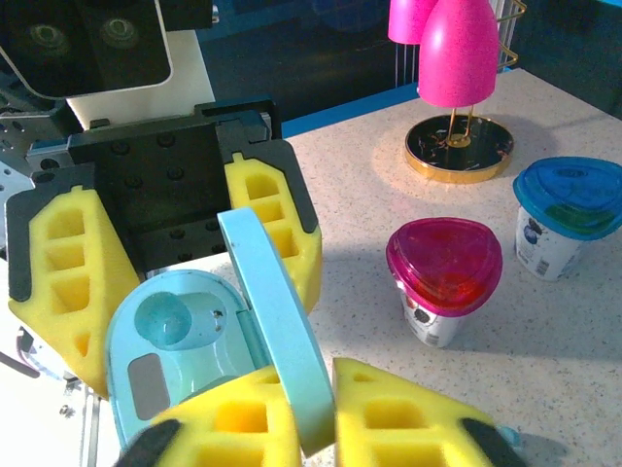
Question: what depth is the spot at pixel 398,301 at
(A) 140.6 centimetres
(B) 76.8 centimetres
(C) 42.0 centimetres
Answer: (C) 42.0 centimetres

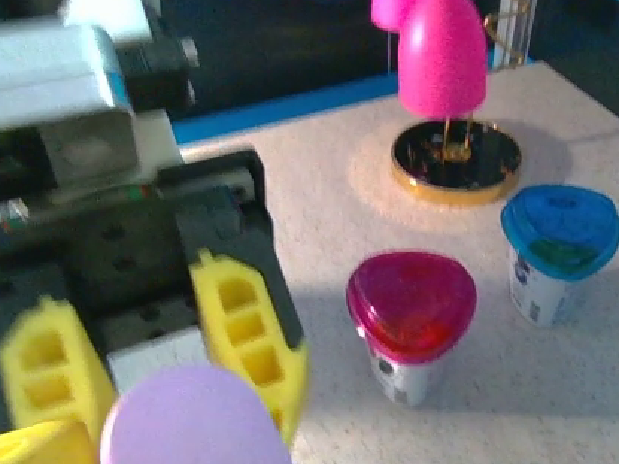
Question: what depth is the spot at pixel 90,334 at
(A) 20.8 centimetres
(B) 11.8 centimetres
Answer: (A) 20.8 centimetres

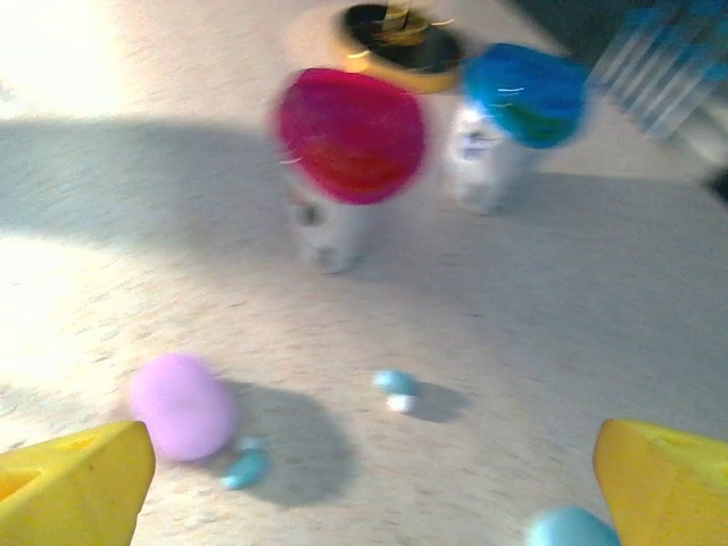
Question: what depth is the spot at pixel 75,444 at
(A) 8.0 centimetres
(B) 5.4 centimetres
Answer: (A) 8.0 centimetres

